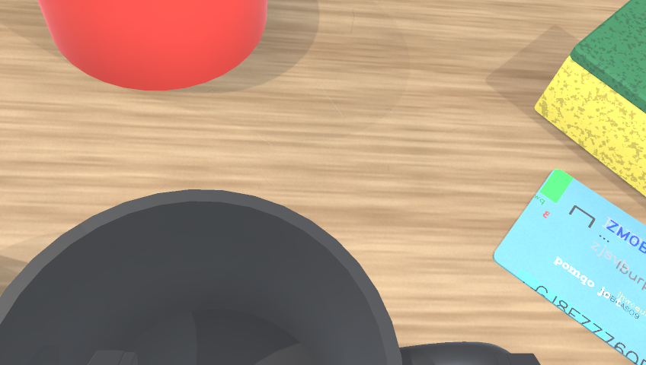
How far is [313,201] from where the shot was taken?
0.217 meters

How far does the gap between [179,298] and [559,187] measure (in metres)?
0.152

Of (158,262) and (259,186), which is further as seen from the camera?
(259,186)

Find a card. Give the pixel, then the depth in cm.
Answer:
(583, 261), 21.6 cm

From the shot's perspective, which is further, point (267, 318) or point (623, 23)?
point (623, 23)

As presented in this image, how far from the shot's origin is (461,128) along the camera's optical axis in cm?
24.3

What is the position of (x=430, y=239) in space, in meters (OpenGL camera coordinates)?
(0.039, -0.021, -0.214)

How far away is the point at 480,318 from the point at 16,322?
5.69 inches

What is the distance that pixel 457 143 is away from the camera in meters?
0.239

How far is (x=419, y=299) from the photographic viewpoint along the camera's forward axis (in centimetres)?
20.1

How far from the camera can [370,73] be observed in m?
0.253

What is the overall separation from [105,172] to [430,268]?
123 mm

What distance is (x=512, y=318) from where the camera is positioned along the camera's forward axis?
20.2 cm

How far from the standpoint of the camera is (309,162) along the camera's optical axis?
22.5cm

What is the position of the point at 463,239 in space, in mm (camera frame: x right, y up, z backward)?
(52, -21, -216)

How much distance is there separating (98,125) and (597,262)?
0.195m

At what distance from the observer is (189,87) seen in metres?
0.237

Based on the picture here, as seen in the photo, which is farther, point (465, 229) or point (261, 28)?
point (261, 28)
